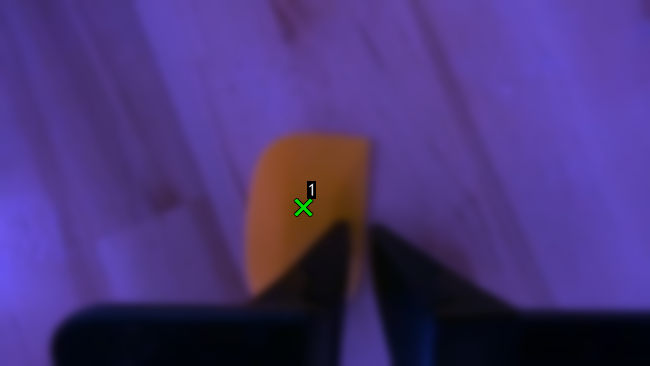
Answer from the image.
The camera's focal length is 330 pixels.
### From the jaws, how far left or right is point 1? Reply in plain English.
From here, 17 mm to the left.

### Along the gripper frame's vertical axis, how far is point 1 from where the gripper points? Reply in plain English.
A correction of 15 mm up.

